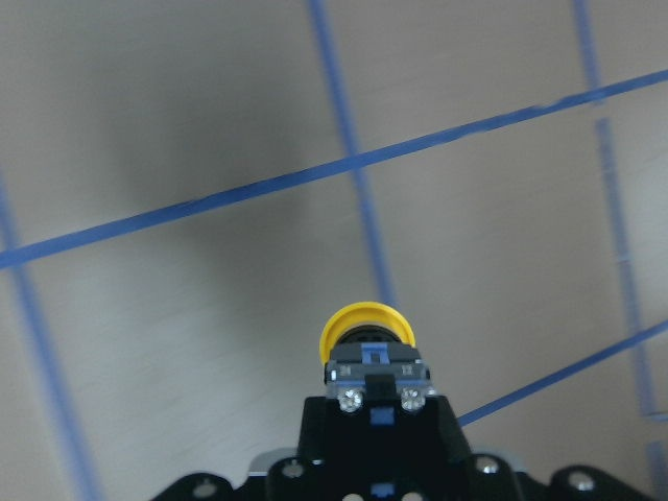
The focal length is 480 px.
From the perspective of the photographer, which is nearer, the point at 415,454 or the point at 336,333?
the point at 415,454

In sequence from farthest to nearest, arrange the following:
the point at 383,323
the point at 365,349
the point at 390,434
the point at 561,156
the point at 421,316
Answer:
the point at 561,156 → the point at 421,316 → the point at 383,323 → the point at 365,349 → the point at 390,434

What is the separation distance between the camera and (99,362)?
0.34 meters

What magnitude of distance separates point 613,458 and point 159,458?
469mm

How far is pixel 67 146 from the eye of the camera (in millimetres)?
325

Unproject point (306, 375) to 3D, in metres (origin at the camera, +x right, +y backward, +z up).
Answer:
(-0.025, -0.393, -0.100)

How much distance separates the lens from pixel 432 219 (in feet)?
1.41

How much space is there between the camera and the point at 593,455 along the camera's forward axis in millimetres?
512

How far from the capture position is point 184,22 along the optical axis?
34.8 cm

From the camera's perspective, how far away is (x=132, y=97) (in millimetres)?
338

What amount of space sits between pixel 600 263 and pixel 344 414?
18.28 inches

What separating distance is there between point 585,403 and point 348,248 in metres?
0.32

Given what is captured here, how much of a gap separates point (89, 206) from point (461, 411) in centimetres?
35.7

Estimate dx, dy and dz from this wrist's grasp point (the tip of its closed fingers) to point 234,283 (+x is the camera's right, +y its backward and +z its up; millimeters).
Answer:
(-91, -209, 34)

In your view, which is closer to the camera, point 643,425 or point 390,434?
point 390,434

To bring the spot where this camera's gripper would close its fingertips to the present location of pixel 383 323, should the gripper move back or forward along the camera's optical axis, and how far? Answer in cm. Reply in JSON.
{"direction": "forward", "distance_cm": 5.0}

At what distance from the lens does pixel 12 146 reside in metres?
0.31

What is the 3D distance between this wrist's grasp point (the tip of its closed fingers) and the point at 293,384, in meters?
0.24

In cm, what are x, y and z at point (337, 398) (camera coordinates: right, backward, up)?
(0.0, -12.8, -3.9)

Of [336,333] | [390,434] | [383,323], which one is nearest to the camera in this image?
[390,434]

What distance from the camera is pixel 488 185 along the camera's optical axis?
0.45 m

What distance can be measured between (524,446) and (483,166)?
0.910 feet

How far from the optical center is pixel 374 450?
0.12 m

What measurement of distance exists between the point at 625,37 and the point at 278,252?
16.88 inches

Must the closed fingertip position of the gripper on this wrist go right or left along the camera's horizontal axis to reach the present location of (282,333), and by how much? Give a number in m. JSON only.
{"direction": "left", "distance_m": 0.056}

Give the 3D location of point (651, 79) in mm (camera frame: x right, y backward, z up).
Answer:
(337, -516, 185)
